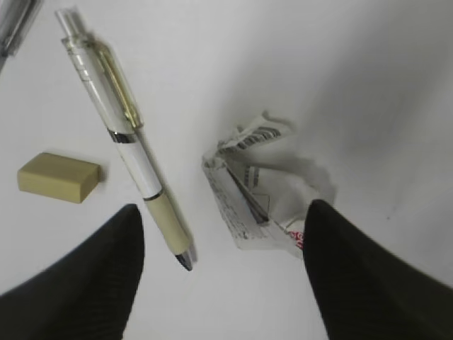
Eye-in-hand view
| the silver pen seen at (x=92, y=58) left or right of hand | Left |
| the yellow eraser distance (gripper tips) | 95 millimetres |
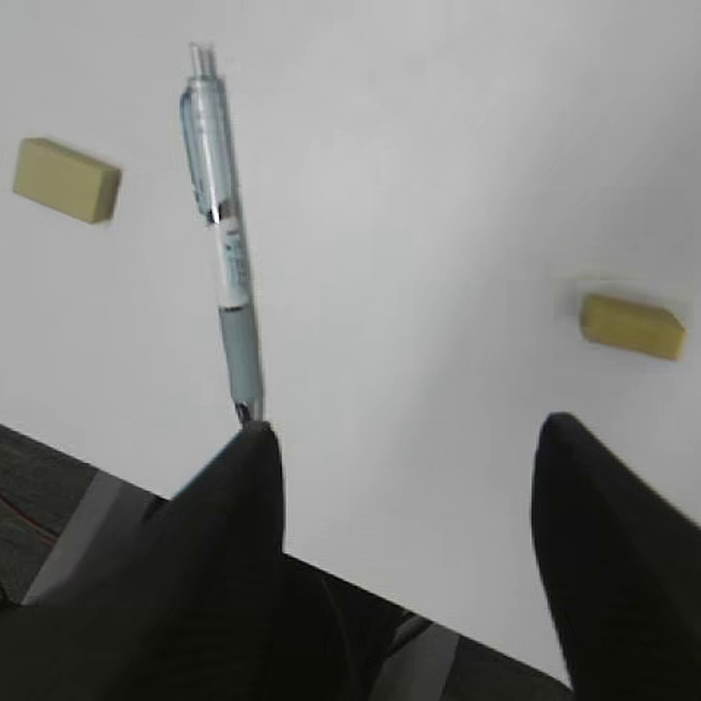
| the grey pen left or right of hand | Left |
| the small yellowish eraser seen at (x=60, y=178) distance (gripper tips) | 195 millimetres |
